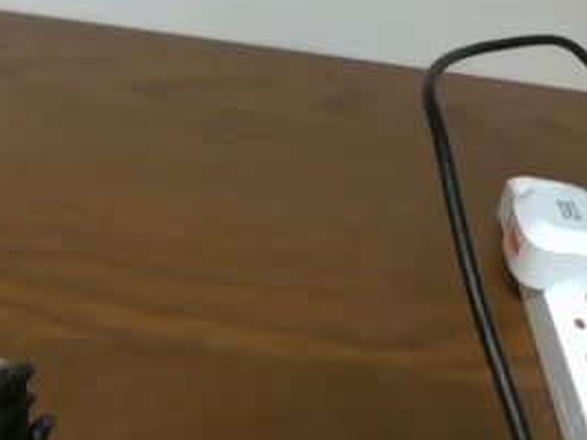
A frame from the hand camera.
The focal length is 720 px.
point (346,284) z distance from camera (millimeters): 367
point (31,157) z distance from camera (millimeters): 441
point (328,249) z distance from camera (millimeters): 387
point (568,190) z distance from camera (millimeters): 349
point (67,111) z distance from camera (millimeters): 489
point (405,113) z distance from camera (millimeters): 525
